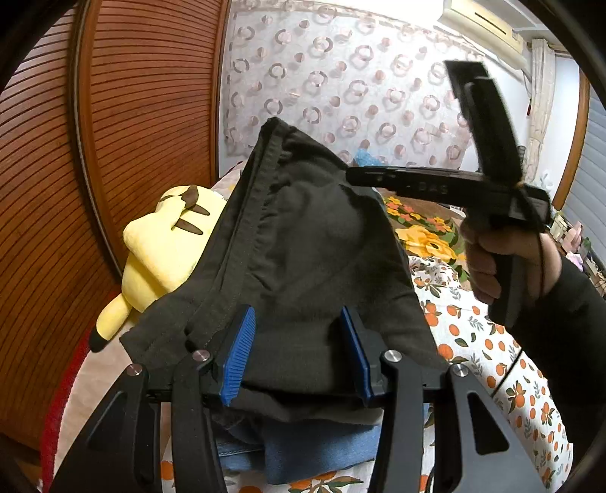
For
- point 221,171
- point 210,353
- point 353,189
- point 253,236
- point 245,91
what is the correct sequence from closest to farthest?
point 210,353, point 253,236, point 353,189, point 245,91, point 221,171

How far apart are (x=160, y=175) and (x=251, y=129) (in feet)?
4.572

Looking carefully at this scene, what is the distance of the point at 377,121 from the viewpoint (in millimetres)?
1598

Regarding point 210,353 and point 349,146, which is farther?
point 349,146

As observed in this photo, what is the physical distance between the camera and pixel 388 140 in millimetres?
1672

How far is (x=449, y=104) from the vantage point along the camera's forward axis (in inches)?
51.83

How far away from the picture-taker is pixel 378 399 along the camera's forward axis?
6.2cm

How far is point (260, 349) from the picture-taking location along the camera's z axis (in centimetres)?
11.4

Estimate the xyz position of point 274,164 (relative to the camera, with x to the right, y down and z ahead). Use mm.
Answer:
(-18, -72, 174)

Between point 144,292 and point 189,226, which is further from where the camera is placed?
point 189,226

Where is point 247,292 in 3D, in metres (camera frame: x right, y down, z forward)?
(-0.030, 0.023, 0.138)

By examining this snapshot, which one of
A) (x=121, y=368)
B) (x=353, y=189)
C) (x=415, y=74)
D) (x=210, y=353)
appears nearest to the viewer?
(x=210, y=353)

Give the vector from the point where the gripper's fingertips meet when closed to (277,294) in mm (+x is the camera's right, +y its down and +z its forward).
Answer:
(-12, -11, 8)

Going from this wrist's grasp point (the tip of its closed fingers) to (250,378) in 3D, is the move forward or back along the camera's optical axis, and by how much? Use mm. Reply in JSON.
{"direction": "back", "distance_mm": 30}

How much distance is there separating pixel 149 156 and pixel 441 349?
879 mm

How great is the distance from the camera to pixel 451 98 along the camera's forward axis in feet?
4.205

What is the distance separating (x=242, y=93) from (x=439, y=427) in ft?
7.153

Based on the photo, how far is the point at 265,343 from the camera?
117mm

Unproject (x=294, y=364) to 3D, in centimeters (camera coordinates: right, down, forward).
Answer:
(-0.1, 5.2, 10.4)

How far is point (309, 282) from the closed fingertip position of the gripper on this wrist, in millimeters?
23

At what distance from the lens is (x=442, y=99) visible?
1.313m

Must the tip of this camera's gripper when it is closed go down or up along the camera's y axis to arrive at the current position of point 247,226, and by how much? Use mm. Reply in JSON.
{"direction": "up", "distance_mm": 54}

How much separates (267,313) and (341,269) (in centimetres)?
5.4

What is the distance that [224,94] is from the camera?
1.632 m

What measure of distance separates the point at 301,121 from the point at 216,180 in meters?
0.999

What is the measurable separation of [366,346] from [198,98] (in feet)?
3.439

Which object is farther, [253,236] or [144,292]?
[144,292]
